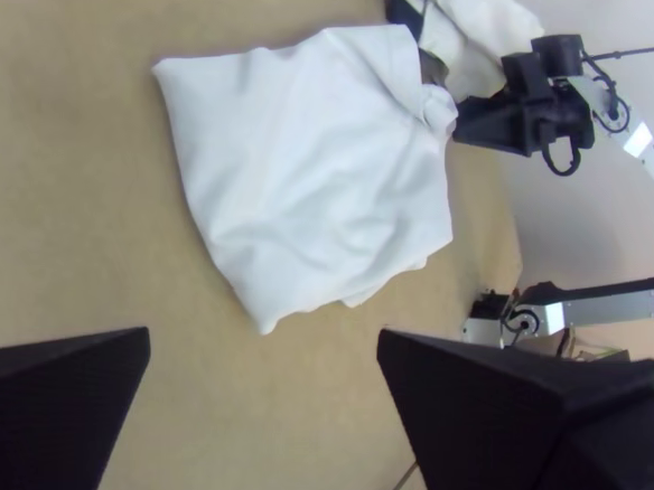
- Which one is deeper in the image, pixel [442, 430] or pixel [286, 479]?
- pixel [286, 479]
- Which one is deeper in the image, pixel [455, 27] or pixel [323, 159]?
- pixel [455, 27]
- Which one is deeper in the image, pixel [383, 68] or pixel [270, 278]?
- pixel [383, 68]
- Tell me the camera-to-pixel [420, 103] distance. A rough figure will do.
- 14 inches
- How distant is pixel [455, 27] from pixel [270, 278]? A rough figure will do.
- 16 inches
